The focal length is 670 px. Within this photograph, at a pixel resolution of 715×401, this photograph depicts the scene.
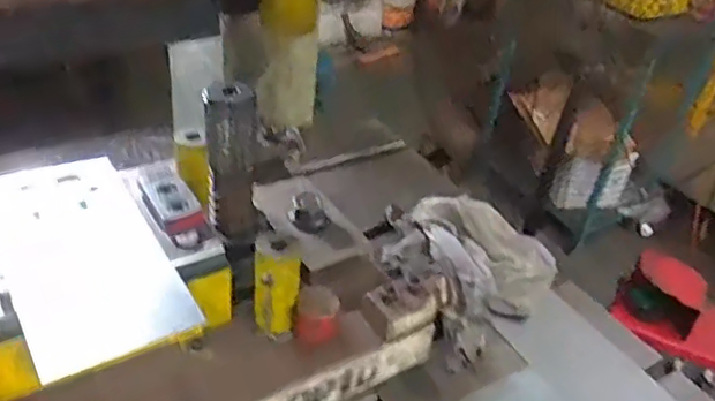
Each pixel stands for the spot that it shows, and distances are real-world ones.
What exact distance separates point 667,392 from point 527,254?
0.822 feet

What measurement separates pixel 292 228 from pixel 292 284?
0.13 m

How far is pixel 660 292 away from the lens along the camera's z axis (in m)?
1.26

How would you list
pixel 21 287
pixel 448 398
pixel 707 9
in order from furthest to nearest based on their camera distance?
pixel 707 9 → pixel 448 398 → pixel 21 287

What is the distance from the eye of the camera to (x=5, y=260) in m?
0.56

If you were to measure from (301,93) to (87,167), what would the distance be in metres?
0.56

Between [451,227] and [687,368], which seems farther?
[687,368]

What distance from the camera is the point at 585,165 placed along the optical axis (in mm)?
2514

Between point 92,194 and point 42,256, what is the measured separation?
93mm

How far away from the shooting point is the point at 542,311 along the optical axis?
874 millimetres

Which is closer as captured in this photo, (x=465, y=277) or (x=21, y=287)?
(x=21, y=287)

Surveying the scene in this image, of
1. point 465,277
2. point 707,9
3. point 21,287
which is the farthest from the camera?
point 707,9

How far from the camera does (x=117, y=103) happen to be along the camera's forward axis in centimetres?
200.9

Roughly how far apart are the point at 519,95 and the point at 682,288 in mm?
1455

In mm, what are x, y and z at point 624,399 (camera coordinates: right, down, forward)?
(315, 235, 781)

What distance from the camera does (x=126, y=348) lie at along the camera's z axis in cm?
51.5

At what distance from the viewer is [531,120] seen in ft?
8.41

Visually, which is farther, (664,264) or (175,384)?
(664,264)

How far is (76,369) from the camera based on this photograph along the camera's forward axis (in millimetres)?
488

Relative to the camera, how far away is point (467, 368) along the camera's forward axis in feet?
2.61

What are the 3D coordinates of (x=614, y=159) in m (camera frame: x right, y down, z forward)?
(0.967, -0.154, 2.484)

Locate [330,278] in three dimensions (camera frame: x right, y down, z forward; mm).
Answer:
(-30, 85, 734)

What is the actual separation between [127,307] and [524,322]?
20.60 inches
